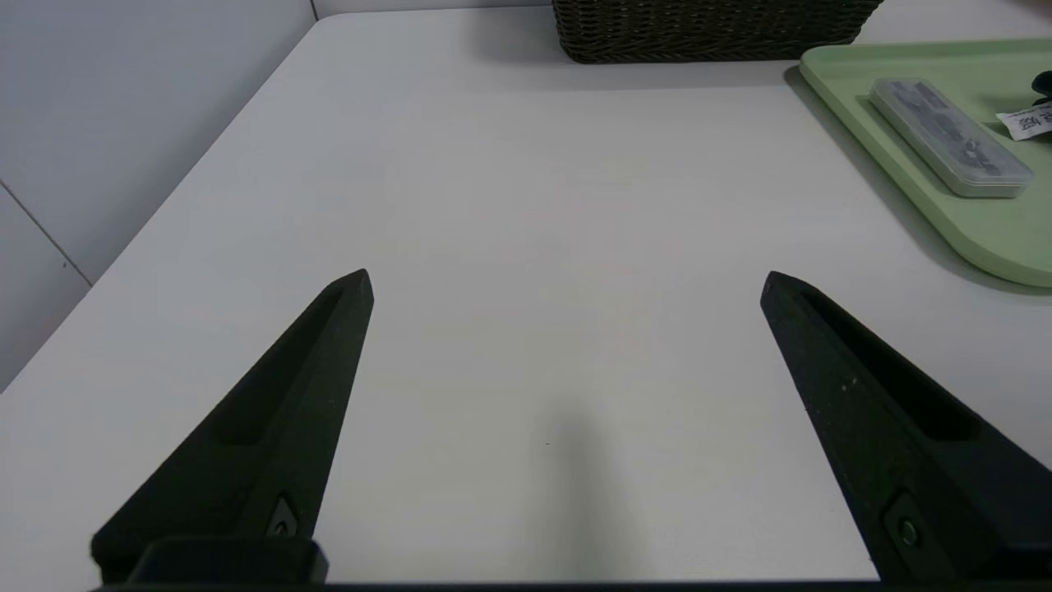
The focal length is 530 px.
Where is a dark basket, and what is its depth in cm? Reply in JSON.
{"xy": [611, 30], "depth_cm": 41.3}
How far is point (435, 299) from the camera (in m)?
0.253
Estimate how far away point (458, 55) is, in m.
0.467
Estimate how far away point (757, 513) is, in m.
0.176
